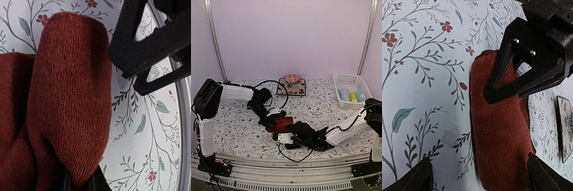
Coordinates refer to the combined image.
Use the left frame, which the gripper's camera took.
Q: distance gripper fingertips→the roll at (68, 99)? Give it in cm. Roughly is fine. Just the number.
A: 6
